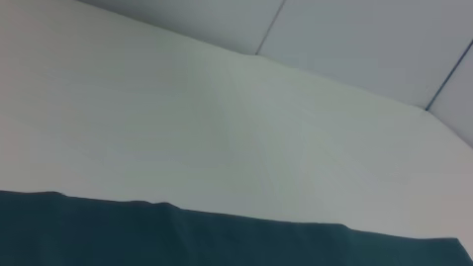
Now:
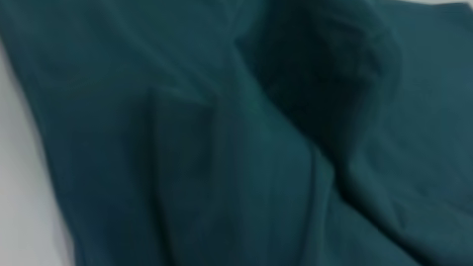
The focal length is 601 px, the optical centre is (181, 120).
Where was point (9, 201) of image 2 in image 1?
out of view
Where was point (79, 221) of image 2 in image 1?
out of view
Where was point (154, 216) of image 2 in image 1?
out of view
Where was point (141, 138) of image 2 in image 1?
out of view
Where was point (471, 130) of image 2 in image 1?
out of view
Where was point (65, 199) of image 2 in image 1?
out of view
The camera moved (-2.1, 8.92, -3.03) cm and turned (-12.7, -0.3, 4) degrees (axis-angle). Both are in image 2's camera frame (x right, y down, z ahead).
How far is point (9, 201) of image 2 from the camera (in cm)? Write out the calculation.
Match in image 1: out of view, so can't triangulate
Depth by eye ~ 25.0 cm
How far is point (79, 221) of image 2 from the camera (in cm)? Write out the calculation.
Match in image 1: out of view, so can't triangulate
Depth by eye ~ 25.4 cm
